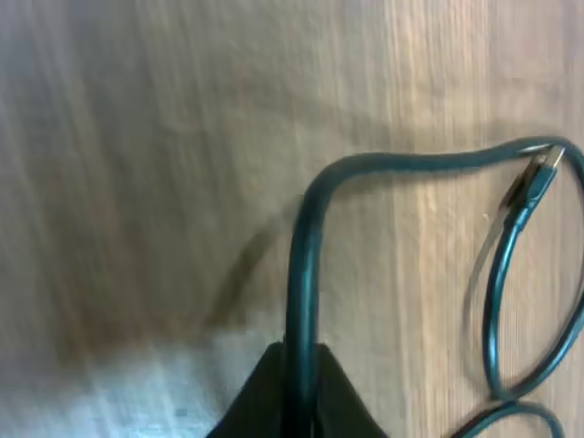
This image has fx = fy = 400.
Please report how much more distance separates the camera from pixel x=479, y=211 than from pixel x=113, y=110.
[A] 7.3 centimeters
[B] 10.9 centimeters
[A]
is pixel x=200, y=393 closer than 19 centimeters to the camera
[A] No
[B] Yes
[B]
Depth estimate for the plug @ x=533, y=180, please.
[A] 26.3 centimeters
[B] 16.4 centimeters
[B]
